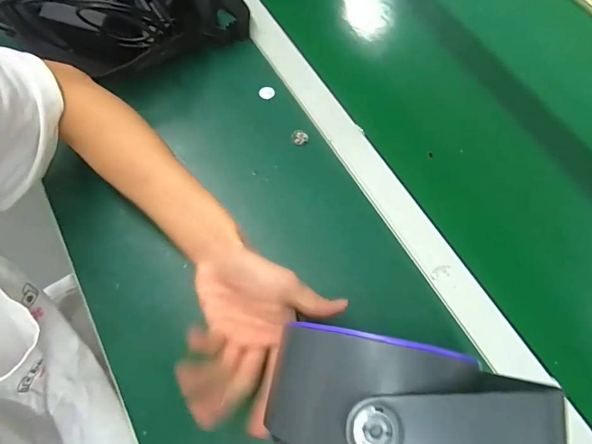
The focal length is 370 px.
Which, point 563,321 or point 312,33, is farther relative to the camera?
point 312,33

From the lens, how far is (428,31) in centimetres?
57.2

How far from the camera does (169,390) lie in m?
0.348

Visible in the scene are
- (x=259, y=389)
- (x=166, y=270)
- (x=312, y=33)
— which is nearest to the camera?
(x=259, y=389)

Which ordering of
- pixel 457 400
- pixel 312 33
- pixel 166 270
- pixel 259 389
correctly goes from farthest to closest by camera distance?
pixel 312 33 > pixel 166 270 > pixel 259 389 > pixel 457 400

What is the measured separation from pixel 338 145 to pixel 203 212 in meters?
0.190

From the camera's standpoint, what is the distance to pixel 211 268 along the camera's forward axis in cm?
31.3

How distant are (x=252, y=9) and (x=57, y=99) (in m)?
0.285

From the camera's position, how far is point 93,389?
0.389 meters

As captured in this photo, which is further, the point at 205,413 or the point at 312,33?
the point at 312,33

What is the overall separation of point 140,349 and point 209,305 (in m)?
0.091

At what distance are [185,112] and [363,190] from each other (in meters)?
0.226

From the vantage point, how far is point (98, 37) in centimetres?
40.2

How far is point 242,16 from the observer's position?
0.489 meters

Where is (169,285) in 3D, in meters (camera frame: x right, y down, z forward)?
(-0.124, 0.061, 0.372)

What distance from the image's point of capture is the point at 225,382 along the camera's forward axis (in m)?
0.288

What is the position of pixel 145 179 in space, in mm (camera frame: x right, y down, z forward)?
(-133, -38, 330)

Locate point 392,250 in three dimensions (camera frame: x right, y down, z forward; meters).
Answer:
(0.101, 0.028, 0.389)

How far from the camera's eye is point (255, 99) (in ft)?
1.476

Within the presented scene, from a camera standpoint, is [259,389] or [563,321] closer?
[259,389]

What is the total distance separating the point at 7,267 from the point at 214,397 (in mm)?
198

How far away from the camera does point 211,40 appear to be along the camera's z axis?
1.501 feet

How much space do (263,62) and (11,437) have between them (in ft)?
1.423
